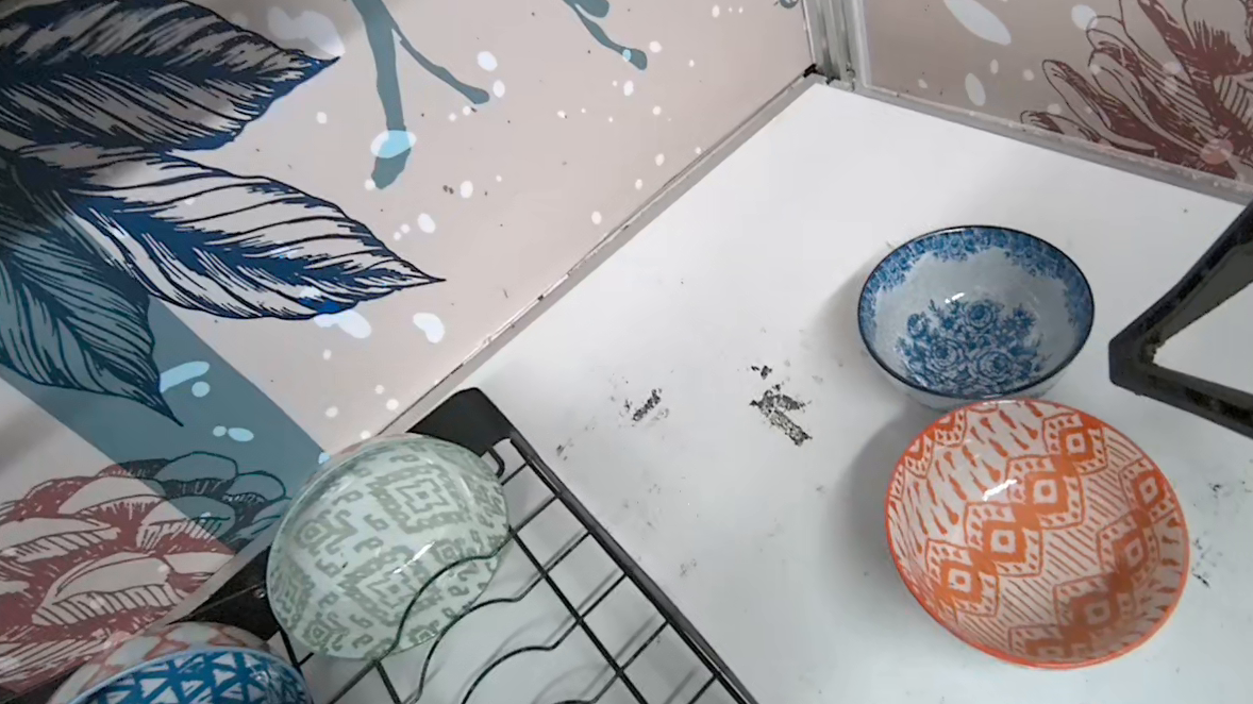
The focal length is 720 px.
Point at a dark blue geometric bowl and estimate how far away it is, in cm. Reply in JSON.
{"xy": [180, 699], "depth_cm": 31.2}
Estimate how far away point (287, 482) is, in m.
0.531
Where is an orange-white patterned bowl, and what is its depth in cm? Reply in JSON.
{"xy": [1037, 539], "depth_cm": 34.4}
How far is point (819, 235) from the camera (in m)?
0.539
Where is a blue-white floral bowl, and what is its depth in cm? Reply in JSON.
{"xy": [973, 304], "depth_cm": 43.5}
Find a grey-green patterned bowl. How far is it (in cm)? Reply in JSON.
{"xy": [399, 517], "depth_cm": 41.9}
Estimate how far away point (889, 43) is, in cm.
68.3
